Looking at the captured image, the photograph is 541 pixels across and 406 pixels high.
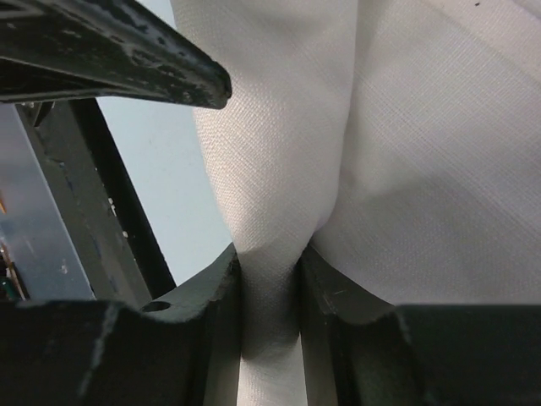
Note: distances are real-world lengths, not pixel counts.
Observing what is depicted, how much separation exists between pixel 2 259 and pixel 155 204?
63.0cm

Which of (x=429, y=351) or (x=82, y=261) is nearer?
(x=429, y=351)

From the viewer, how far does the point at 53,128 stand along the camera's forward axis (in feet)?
0.989

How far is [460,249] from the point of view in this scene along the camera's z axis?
10.9 cm

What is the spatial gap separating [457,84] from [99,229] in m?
0.297

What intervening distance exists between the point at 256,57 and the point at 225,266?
2.58 inches

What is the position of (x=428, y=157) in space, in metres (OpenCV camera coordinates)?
(0.050, -0.016, 0.108)

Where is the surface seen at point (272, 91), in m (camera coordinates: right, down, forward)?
(-0.001, -0.035, 0.102)

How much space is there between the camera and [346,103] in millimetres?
117

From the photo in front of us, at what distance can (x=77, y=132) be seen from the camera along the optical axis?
0.896 ft

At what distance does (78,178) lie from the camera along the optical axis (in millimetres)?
295

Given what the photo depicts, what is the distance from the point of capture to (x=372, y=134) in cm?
11.8

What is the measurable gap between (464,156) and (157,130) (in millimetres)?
170

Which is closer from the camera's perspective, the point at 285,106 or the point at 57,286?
the point at 285,106

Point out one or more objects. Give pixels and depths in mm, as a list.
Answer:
- napkin (406, 169): 113 mm

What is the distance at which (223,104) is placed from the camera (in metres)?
0.087

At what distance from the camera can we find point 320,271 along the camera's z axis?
0.327ft

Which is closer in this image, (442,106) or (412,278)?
(442,106)
